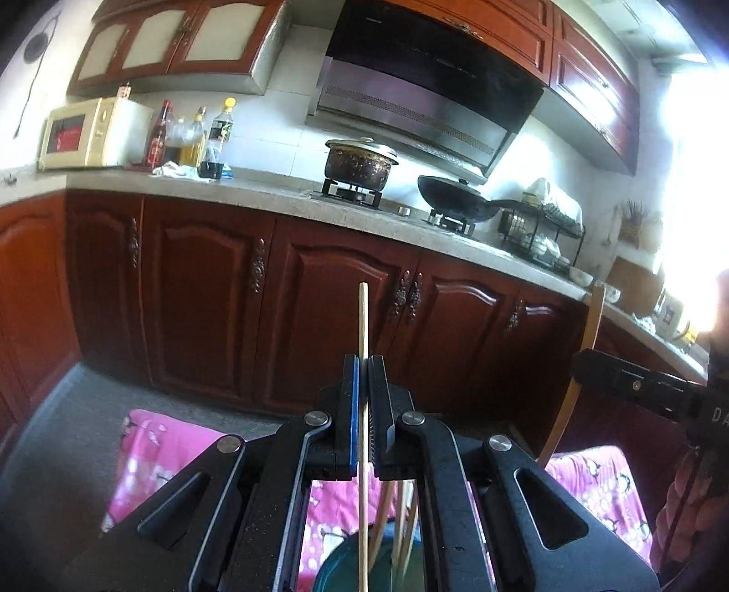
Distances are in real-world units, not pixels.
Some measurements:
| d(pixel 564,366, pixel 403,354) | 29.1 inches |
| depth margin pixel 415,174 over pixel 226,176 | 12.8 inches |
| pixel 414,140 rearward offset from pixel 403,354 | 8.3 inches |
| distance from camera to pixel 386,88 | 35.3 inches |
| camera range to pixel 564,366 | 37.0 inches |
